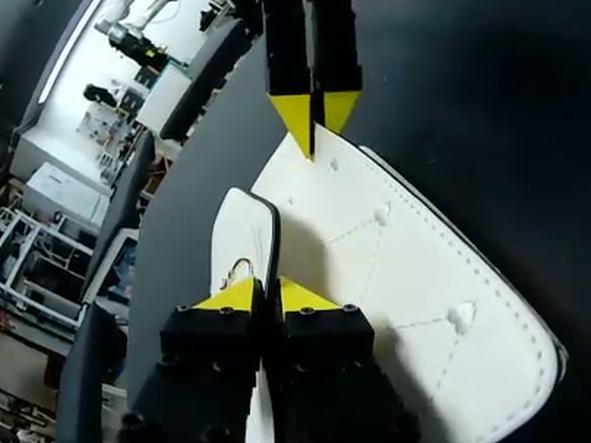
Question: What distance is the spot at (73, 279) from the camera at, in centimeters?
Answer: 309.3cm.

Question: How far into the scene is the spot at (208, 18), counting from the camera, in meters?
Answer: 4.094m.

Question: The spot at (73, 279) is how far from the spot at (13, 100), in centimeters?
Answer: 373.6cm.

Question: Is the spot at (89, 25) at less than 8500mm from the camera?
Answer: Yes.

